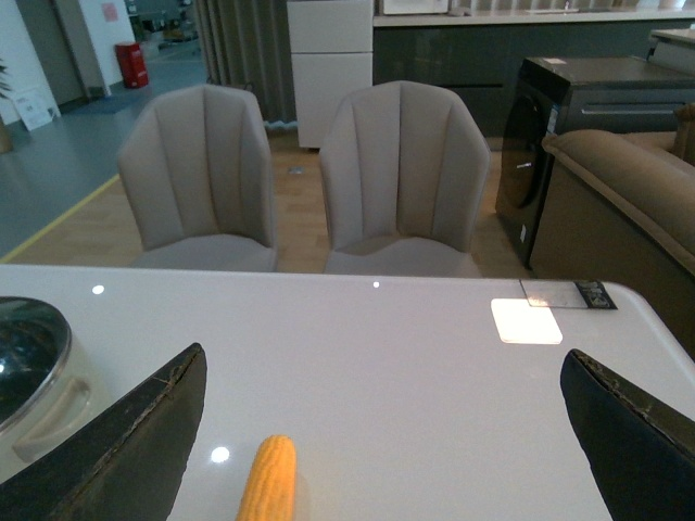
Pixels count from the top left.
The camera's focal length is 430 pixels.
**Question:** Approach-axis distance from fingertips to the corn at [268, 494], please. (Unit: cm)
**Answer:** I'd say 14.6 cm.

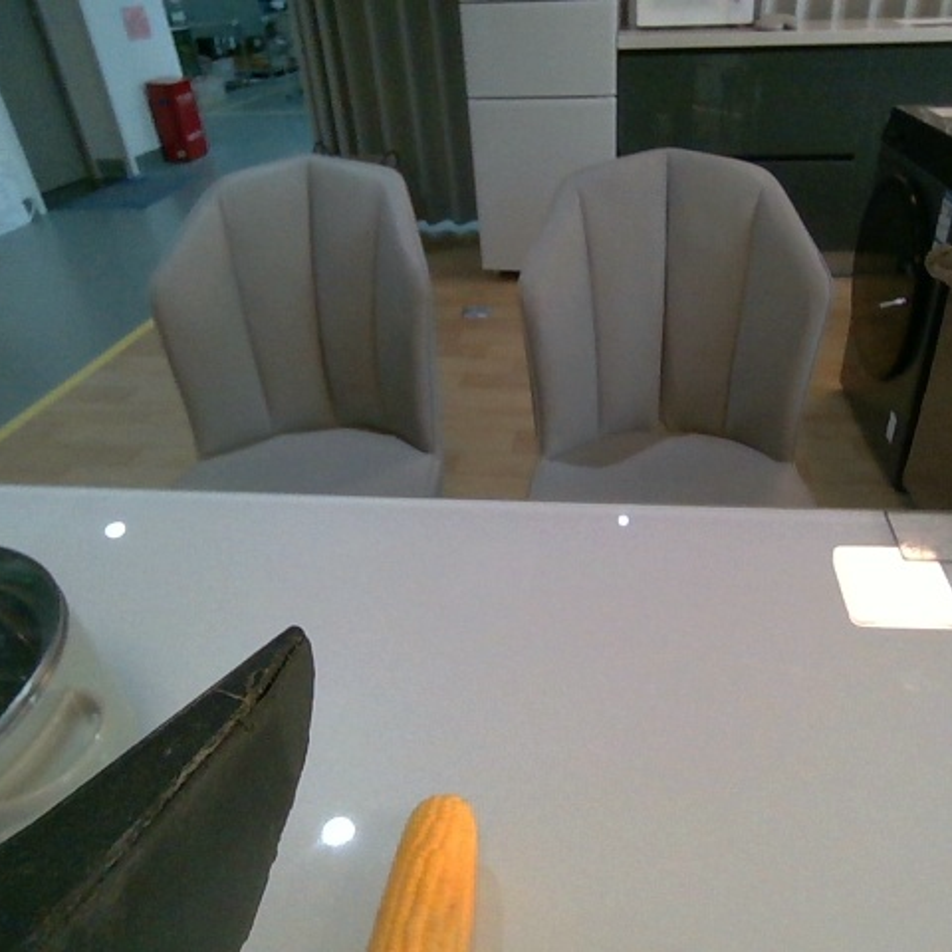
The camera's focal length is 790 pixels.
**Question:** Approach-axis distance from fingertips to the corn at [427, 903], please. (Unit: cm)
**Answer:** I'd say 14.6 cm.

